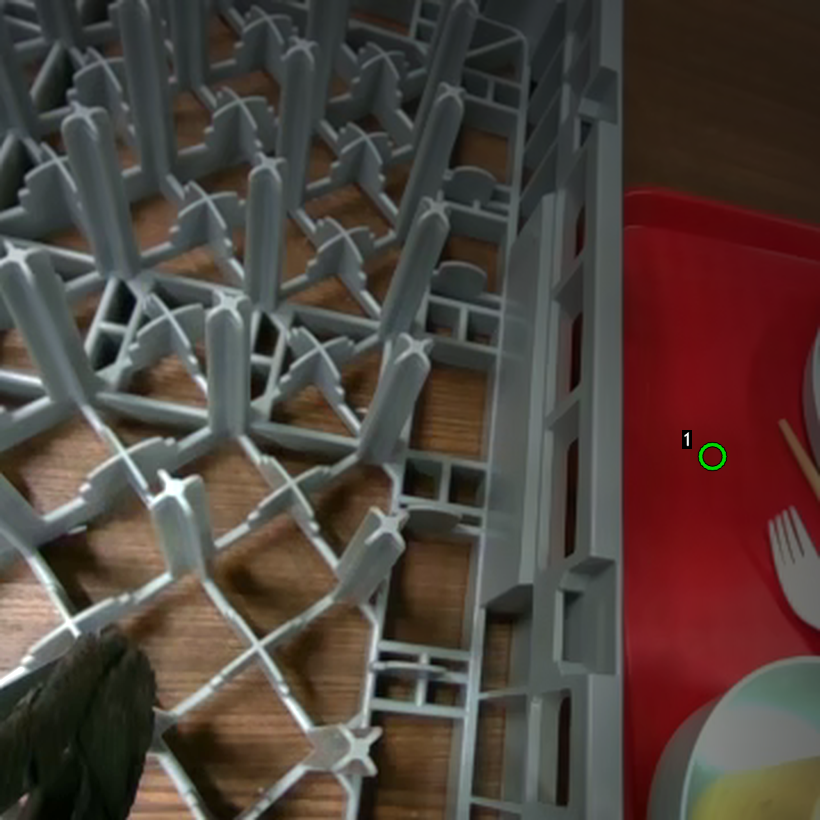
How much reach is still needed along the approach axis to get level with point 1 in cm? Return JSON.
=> {"estimate_cm": 22.7}
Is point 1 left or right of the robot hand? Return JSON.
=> {"estimate": "right"}
